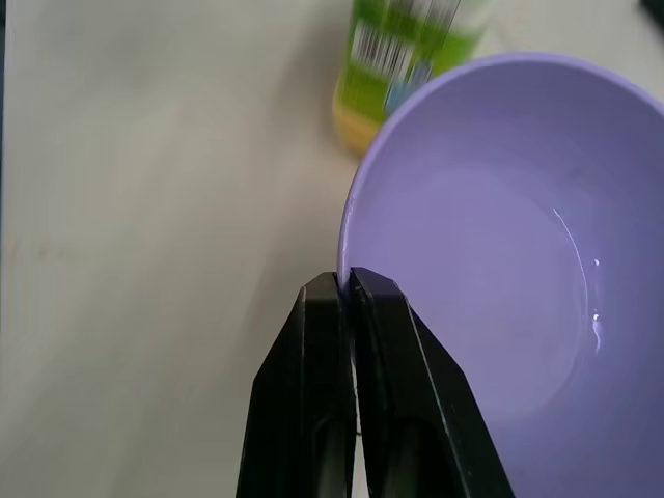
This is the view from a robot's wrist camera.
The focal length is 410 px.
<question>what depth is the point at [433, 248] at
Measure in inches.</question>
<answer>5.3</answer>
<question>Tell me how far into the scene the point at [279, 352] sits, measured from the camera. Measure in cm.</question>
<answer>6.8</answer>
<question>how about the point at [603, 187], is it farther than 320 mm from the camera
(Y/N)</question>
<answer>N.</answer>
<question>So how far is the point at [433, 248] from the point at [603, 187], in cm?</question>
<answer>6.7</answer>
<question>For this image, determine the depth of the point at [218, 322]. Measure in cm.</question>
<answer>19.1</answer>
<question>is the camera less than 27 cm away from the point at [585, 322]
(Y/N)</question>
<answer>Y.</answer>
